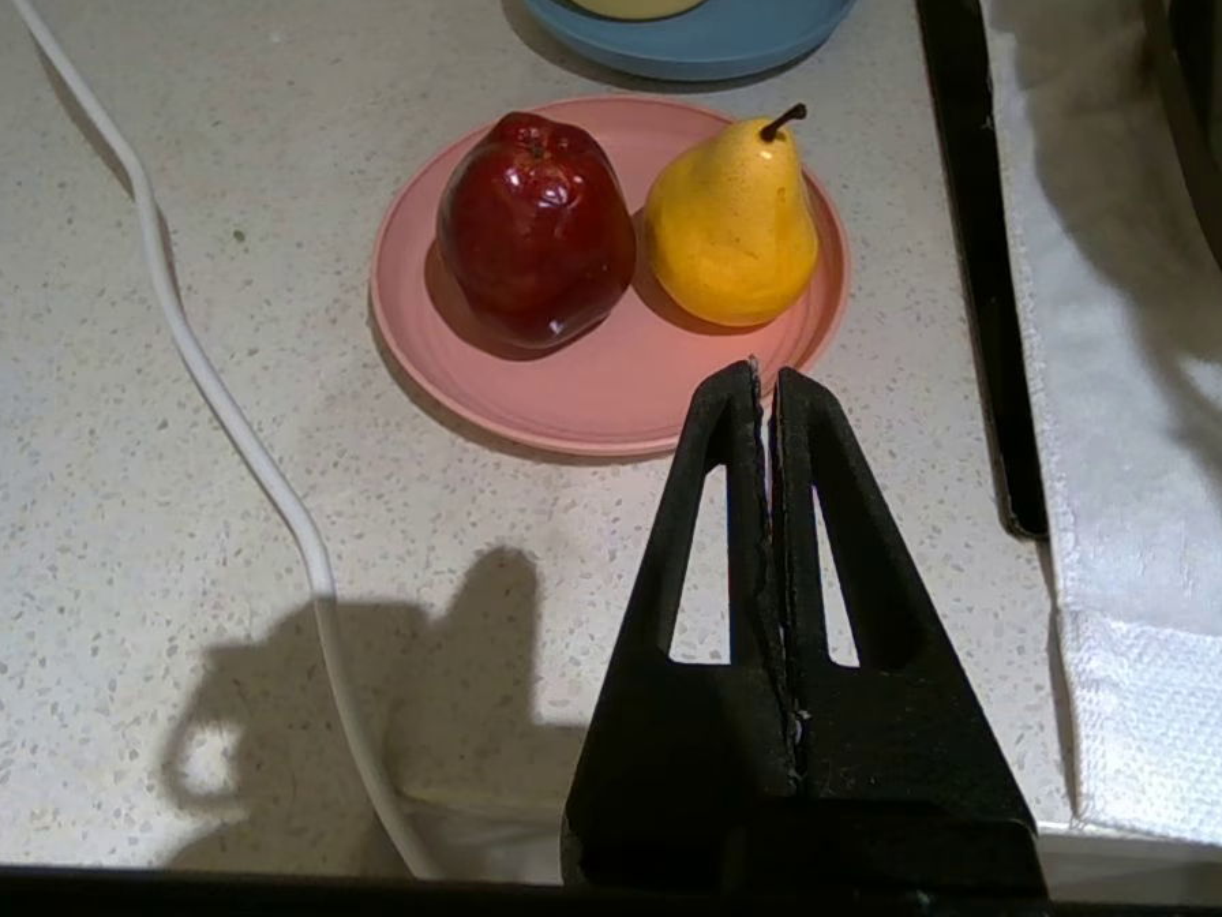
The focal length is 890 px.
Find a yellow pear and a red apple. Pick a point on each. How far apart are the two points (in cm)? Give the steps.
Yellow pear: pixel (728, 209), depth ≈ 31.1 cm
Red apple: pixel (535, 232), depth ≈ 28.9 cm
Offset in the image plane ≈ 6.6 cm
Depth offset = 31.1 − 28.9 = 2.2 cm
Straight-line distance = √(offset in the image plane² + depth offset²) = √(6.6² + 2.2²) = 7.0 cm
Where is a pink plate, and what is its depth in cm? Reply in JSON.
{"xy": [589, 400], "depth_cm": 33.2}
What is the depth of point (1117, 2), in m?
0.448
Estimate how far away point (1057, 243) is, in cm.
37.5
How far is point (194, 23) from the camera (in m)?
0.447
